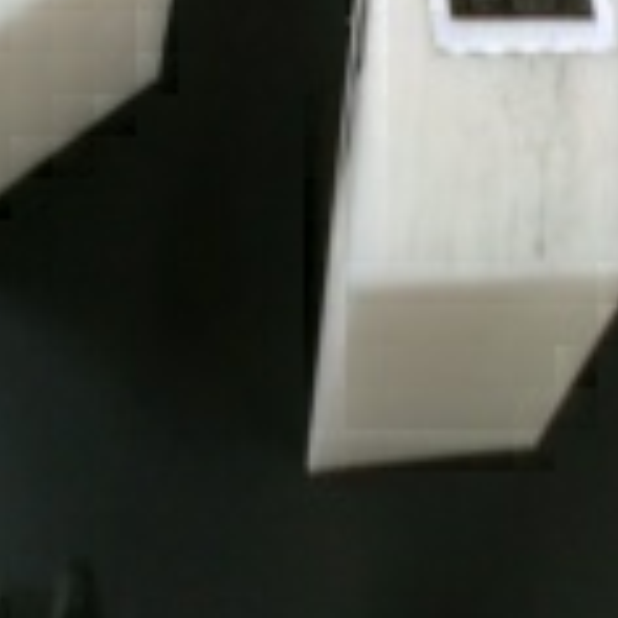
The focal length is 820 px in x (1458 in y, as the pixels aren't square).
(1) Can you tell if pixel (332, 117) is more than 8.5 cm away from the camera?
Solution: yes
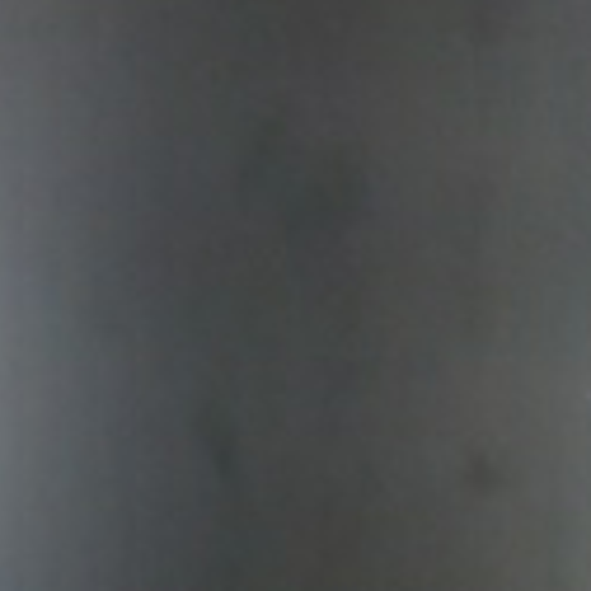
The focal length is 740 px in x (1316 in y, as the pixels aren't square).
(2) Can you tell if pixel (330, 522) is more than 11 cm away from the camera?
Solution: yes
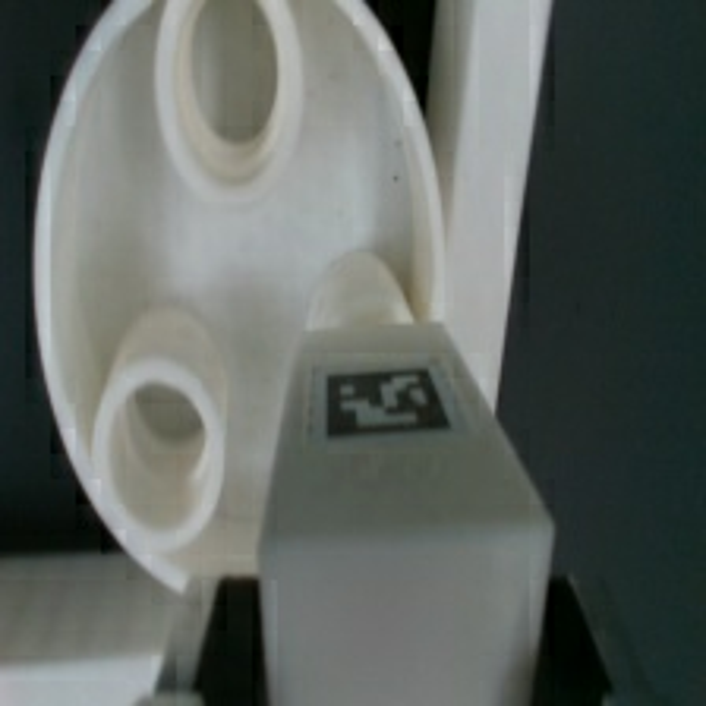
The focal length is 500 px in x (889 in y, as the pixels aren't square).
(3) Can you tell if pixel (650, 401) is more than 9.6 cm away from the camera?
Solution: yes
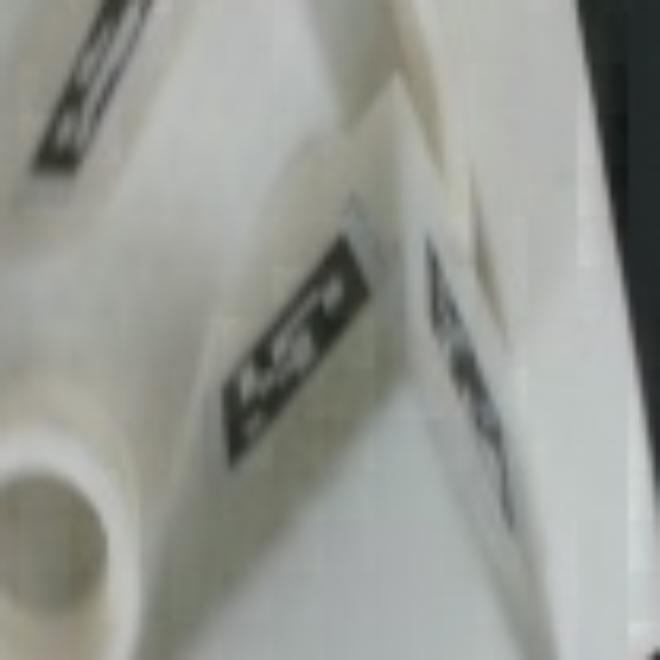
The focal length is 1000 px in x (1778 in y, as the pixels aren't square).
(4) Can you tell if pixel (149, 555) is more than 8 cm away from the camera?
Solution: yes
